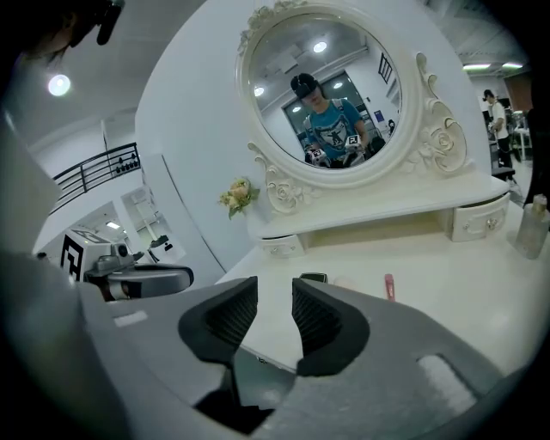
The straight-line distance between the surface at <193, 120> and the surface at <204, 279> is 1519 mm.
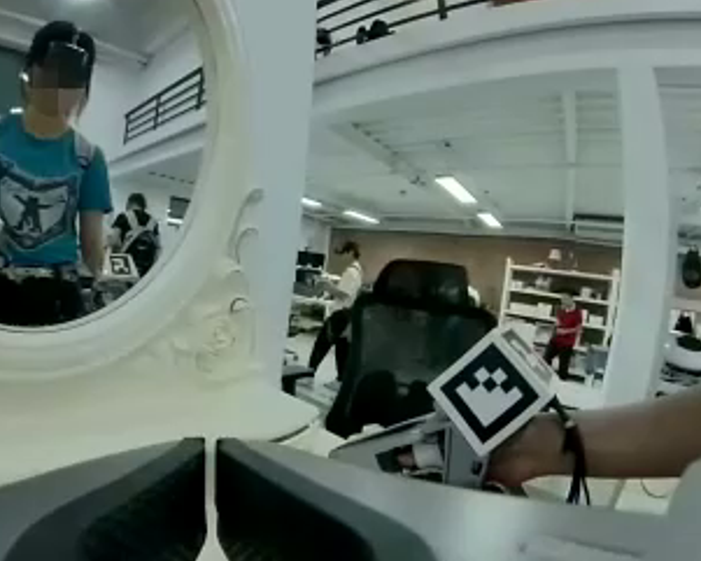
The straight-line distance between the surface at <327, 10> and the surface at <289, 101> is 3337 mm.
